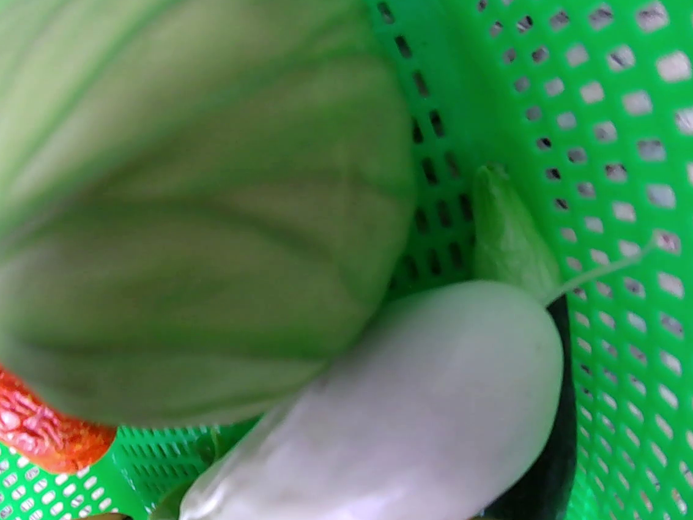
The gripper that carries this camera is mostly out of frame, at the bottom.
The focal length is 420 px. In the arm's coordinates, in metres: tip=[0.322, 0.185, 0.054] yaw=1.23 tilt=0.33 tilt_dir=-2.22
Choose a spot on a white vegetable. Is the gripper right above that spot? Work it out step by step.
White vegetable: pixel (375, 430)
Going straight down, the gripper lands at: (298, 511)
Offset right in the image ~ 0.016 m
Offset up in the image ~ 0.031 m
Image right, in the arm's axes = (cos(yaw), sin(yaw)) = (cos(1.23), sin(1.23)) = (0.334, 0.942)
Image up, in the arm's axes = (-sin(yaw), cos(yaw)) = (-0.942, 0.334)
Move = offset right * image right + offset up * image up = 0.016 * (0.334, 0.942) + 0.031 * (-0.942, 0.334) = (-0.024, 0.025) m
Goal = tip + move = (0.322, 0.185) + (-0.024, 0.025) = (0.298, 0.210) m
Length of the move = sqrt((-0.024)**2 + 0.025**2) = 0.035 m
Lined up (within 0.02 m)? 0.035 >= 0.02, so no
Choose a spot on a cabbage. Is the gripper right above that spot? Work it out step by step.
Cabbage: pixel (169, 206)
Going straight down, the gripper lands at: (298, 511)
Offset right in the image ~ -0.016 m
Offset up in the image ~ 0.071 m
Image right, in the arm's axes = (cos(yaw), sin(yaw)) = (cos(1.23), sin(1.23)) = (0.334, 0.942)
Image up, in the arm's axes = (-sin(yaw), cos(yaw)) = (-0.942, 0.334)
Move = offset right * image right + offset up * image up = -0.016 * (0.334, 0.942) + 0.071 * (-0.942, 0.334) = (-0.072, 0.009) m
Goal = tip + move = (0.322, 0.185) + (-0.072, 0.009) = (0.250, 0.194) m
Length of the move = sqrt((-0.072)**2 + 0.009**2) = 0.073 m
Lined up (within 0.02 m)? 0.073 >= 0.02, so no
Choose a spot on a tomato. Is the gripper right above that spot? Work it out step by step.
Tomato: pixel (10, 407)
Going straight down, the gripper lands at: (298, 511)
Offset right in the image ~ -0.083 m
Offset up in the image ~ 0.017 m
Image right, in the arm's axes = (cos(yaw), sin(yaw)) = (cos(1.23), sin(1.23)) = (0.334, 0.942)
Image up, in the arm's axes = (-sin(yaw), cos(yaw)) = (-0.942, 0.334)
Move = offset right * image right + offset up * image up = -0.083 * (0.334, 0.942) + 0.017 * (-0.942, 0.334) = (-0.044, -0.073) m
Goal = tip + move = (0.322, 0.185) + (-0.044, -0.073) = (0.278, 0.112) m
Length of the move = sqrt((-0.044)**2 + (-0.073)**2) = 0.085 m
Lined up (within 0.02 m)? 0.085 >= 0.02, so no
